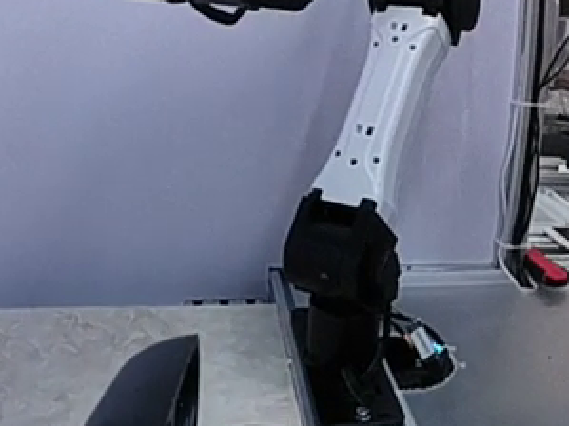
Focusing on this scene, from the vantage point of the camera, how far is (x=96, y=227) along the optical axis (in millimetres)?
741

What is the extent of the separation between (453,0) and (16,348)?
0.499 metres

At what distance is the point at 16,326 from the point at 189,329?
180 millimetres

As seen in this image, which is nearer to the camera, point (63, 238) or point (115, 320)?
point (115, 320)

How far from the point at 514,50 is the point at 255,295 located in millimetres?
419

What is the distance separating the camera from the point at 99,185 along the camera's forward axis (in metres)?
0.727

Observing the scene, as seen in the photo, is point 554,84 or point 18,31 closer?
point 18,31

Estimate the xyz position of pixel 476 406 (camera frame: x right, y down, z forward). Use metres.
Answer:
(0.162, 0.158, 0.530)

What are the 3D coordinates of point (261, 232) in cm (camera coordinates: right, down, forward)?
(-2.6, 2.3, 76.8)

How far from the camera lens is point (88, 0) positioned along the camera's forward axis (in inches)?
26.18

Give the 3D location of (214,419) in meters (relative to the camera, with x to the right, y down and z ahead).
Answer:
(-0.055, 0.162, 0.511)

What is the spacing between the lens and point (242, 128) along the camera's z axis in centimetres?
72.7

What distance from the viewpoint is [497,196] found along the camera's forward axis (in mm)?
790

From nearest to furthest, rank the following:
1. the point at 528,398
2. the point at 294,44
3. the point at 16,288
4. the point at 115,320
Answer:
1. the point at 528,398
2. the point at 115,320
3. the point at 294,44
4. the point at 16,288

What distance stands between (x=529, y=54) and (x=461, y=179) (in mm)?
169

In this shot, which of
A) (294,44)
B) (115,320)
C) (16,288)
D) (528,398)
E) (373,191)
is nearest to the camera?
(373,191)

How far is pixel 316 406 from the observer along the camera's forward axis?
517mm

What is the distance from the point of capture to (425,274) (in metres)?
0.785

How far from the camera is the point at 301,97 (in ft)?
2.378

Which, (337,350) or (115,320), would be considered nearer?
(337,350)

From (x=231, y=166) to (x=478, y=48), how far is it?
0.310 metres

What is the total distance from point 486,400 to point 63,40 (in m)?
0.547

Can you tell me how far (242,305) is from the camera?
704mm
